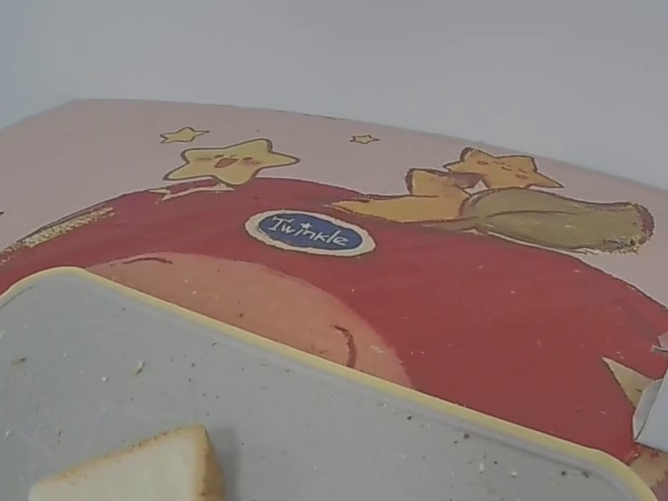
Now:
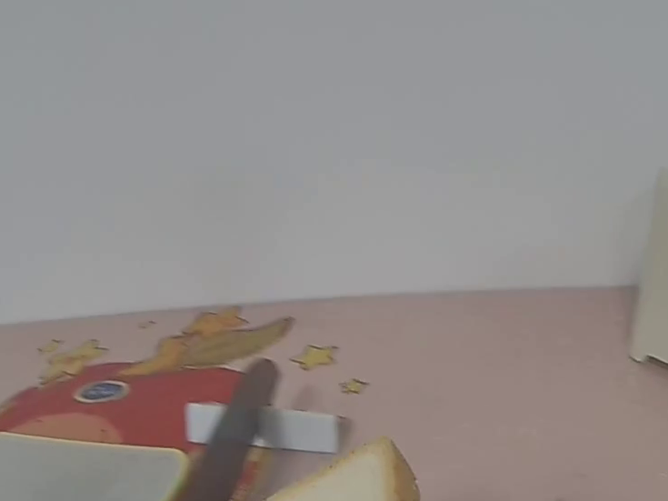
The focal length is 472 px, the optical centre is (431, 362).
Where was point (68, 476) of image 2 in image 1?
[260, 451]
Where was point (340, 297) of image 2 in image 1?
out of view
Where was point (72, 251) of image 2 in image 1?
out of view
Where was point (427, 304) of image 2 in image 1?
out of view
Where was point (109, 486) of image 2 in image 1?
out of view
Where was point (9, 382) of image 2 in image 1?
[102, 175]
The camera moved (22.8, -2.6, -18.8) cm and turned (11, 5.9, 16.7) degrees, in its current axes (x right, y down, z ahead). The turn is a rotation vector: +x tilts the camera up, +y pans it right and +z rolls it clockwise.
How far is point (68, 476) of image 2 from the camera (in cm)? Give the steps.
Match in image 1: (260, 451)
Lens distortion: too large to triangulate
Depth by eye ~ 29.8 cm
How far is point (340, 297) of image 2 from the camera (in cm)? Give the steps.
Match in image 1: out of view, so can't triangulate
Depth by eye ~ 52.5 cm
